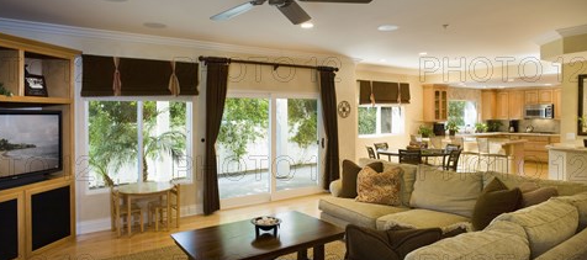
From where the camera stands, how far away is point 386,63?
7615mm

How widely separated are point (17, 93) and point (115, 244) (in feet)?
6.19

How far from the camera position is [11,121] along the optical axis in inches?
145

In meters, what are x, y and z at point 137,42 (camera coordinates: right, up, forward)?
(-2.07, 1.16, 4.82)

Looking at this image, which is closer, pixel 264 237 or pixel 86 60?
pixel 264 237

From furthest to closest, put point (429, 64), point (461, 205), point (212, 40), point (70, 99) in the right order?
point (429, 64), point (212, 40), point (70, 99), point (461, 205)

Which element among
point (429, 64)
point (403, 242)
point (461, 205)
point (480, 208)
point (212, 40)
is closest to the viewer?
point (403, 242)

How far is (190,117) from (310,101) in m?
2.22

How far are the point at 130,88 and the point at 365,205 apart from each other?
3235mm

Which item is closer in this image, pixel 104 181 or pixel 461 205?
pixel 461 205

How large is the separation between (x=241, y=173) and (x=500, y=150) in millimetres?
4927

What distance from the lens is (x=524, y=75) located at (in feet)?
25.2

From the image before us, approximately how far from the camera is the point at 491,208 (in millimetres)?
2849

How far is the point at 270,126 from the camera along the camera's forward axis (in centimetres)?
602

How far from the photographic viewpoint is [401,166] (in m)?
4.21

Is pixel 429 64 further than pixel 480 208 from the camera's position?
Yes

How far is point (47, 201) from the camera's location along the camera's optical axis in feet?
12.9

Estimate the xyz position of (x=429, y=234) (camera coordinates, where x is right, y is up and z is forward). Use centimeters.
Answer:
(66, -51, 180)

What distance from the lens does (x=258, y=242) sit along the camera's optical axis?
114 inches

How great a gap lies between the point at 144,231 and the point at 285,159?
99.7 inches

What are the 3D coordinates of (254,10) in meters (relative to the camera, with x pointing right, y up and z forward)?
(-0.40, 1.23, 3.72)

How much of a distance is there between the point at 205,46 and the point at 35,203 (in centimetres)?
284

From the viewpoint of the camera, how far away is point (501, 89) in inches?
436
